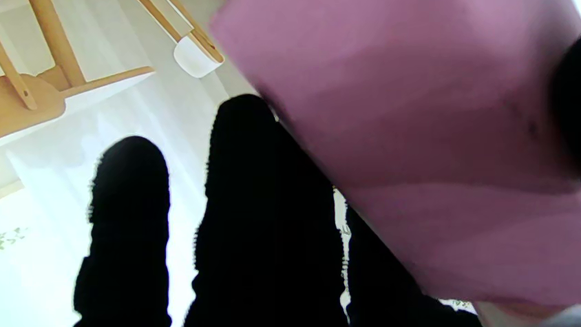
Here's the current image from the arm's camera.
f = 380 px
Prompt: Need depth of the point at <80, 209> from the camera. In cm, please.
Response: 37.3

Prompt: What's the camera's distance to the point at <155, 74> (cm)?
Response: 42.3

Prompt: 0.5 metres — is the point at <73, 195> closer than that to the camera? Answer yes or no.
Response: Yes

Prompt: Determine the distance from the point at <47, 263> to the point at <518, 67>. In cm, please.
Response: 40.6

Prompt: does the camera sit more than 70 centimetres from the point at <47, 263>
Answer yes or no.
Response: No

